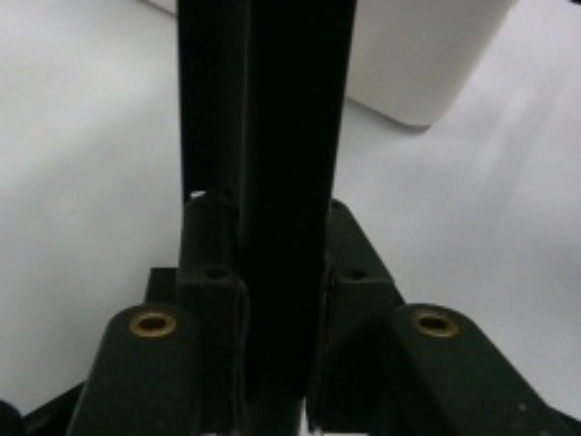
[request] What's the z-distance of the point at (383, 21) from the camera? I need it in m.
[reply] 0.281m
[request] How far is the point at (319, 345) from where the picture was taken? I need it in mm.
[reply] 82mm
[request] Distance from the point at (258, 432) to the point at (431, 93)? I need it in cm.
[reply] 24.5cm
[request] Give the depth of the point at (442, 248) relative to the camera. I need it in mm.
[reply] 269mm
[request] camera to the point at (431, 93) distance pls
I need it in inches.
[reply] 11.8in
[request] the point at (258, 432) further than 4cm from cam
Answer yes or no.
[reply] Yes
